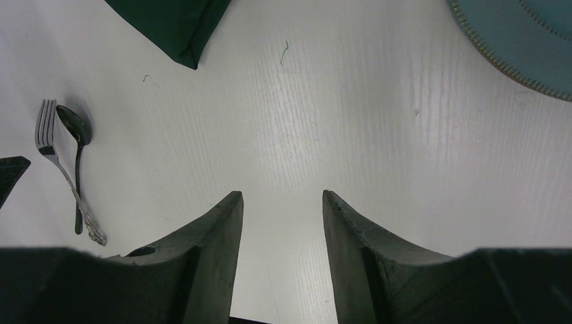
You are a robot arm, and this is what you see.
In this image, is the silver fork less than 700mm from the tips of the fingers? Yes.
